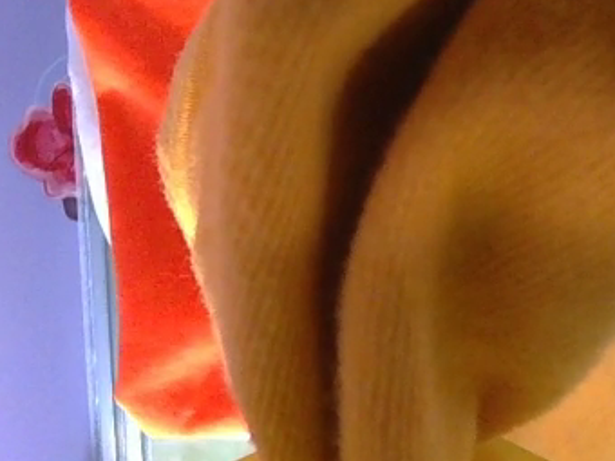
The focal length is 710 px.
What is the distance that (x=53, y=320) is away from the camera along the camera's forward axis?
17.61 inches

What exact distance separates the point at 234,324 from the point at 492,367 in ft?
0.087

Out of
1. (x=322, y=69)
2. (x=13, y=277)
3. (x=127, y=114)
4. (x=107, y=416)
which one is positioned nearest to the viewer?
(x=322, y=69)

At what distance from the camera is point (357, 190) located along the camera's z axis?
6.3 centimetres

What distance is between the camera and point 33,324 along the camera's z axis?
1.423ft

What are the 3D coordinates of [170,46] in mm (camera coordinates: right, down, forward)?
(-50, -68, 265)

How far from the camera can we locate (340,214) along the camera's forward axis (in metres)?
0.062

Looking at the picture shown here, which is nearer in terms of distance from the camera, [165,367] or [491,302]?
[491,302]

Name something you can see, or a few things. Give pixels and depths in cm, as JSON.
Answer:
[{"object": "red-orange t-shirt", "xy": [151, 214], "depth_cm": 28.0}]

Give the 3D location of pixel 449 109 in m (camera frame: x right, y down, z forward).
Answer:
(0.013, -0.011, 0.062)

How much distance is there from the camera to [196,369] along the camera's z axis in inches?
11.09

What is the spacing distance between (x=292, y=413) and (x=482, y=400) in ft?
0.069

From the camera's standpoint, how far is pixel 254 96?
0.187 feet

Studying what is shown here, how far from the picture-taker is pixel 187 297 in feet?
0.910

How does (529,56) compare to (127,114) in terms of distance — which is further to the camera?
(127,114)

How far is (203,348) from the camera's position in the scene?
0.917 feet

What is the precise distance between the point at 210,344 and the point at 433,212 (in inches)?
8.96
